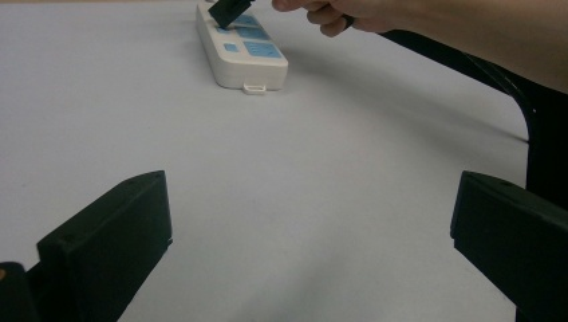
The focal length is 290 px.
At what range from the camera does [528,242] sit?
0.070 m

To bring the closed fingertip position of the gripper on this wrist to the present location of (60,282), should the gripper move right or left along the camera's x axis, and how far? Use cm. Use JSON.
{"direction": "left", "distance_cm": 5.0}

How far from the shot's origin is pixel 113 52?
0.921 feet

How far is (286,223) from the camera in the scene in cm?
18.7

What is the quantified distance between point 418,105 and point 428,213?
193mm

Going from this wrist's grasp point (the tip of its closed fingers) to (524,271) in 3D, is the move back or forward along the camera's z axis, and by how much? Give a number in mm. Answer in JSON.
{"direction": "back", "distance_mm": 42}

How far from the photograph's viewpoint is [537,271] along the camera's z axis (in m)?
0.068

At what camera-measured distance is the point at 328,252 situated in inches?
7.06

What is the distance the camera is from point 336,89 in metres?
0.345

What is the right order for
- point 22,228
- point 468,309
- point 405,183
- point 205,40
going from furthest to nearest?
1. point 205,40
2. point 405,183
3. point 468,309
4. point 22,228

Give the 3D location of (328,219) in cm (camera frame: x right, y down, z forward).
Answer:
(3.0, 4.0, 19.9)

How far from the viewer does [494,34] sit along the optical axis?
26.0 cm

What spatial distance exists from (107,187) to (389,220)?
0.188 meters

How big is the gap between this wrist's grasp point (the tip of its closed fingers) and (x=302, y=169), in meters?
0.114

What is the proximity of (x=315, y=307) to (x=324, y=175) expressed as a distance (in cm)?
10.3

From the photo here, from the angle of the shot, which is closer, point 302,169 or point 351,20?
point 302,169

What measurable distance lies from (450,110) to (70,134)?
41.5cm

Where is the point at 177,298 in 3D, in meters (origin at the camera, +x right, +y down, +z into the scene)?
(-0.051, 0.066, 0.139)

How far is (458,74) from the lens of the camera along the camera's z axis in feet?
1.666

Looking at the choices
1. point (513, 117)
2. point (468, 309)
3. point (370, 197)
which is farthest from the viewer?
point (513, 117)

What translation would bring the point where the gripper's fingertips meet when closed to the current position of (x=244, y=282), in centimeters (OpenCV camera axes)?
(-3.0, 5.6, 3.9)

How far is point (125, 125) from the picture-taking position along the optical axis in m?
0.214

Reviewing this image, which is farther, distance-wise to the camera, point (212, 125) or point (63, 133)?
point (212, 125)

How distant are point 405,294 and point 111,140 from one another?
21.5cm

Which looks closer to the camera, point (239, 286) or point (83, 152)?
point (239, 286)

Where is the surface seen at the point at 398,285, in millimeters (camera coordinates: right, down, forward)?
(69, 75, 175)

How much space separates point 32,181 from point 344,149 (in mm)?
221
